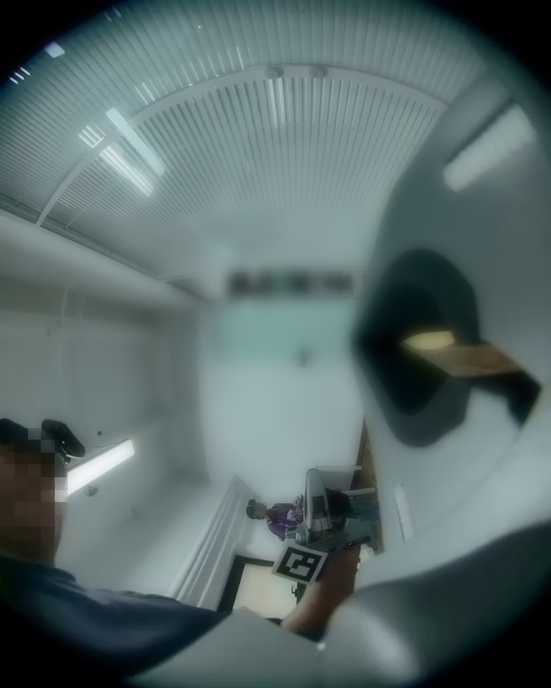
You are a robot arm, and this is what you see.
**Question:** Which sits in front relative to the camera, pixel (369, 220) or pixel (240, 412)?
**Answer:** Pixel (369, 220)

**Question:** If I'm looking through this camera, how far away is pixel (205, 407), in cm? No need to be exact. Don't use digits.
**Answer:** Two hundred twenty-one centimetres

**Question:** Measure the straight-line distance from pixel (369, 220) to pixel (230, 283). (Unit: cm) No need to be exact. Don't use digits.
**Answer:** Two hundred eighteen centimetres

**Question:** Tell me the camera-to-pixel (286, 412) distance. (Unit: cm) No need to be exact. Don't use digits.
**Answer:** Two hundred ten centimetres

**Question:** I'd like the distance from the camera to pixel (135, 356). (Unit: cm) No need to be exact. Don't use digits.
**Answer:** One hundred ninety-eight centimetres

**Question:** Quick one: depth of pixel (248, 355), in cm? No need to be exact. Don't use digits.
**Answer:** Two hundred twelve centimetres

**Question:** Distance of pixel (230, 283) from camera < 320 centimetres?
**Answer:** Yes

